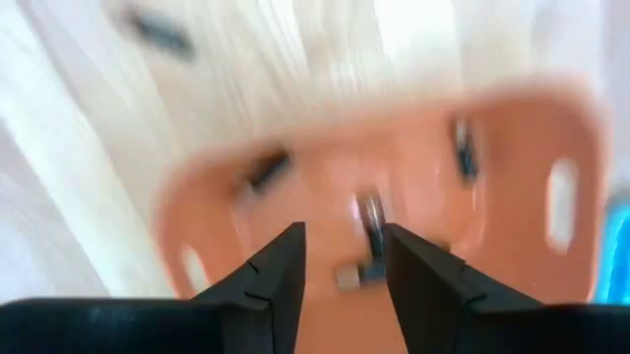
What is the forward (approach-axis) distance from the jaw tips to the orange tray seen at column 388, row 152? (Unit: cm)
The approach depth from the fingertips to the orange tray seen at column 388, row 152 is about 11.1 centimetres.
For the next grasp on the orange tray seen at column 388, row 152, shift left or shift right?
Relative to the gripper, the orange tray seen at column 388, row 152 is on the right.
